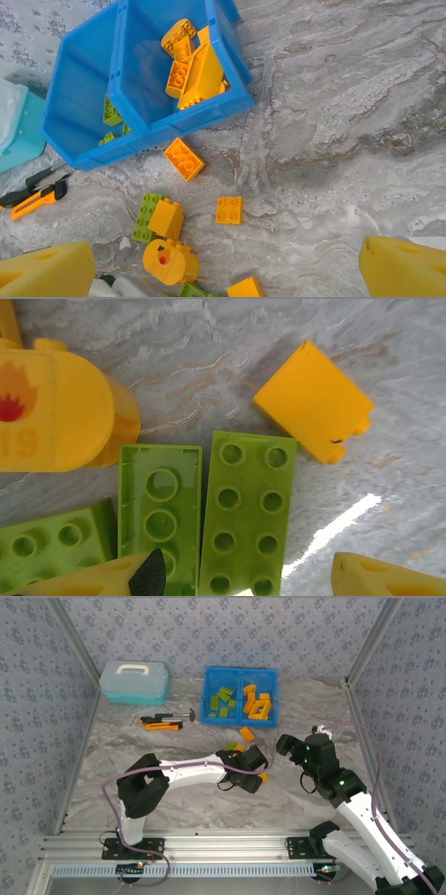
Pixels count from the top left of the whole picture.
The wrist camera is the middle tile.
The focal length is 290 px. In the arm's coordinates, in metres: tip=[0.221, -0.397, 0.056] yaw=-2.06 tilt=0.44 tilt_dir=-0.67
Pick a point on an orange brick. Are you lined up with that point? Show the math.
Orange brick: pixel (314, 410)
Spot straight below the gripper: (242, 550)
Error right in the picture ~ 0.028 m
Error up in the picture ~ 0.054 m
Picture right, in the arm's axes = (cos(yaw), sin(yaw)) = (cos(-2.06), sin(-2.06)) = (-0.470, -0.883)
Picture up, in the arm's axes = (-sin(yaw), cos(yaw)) = (0.883, -0.470)
Move = error right * picture right + error up * picture up = 0.028 * (-0.470, -0.883) + 0.054 * (0.883, -0.470) = (0.035, -0.050) m
Target = tip + move = (0.221, -0.397) + (0.035, -0.050) = (0.256, -0.447) m
Length of the move = sqrt(0.035**2 + (-0.050)**2) = 0.061 m
Lined up (within 0.02 m)? 0.061 >= 0.02, so no
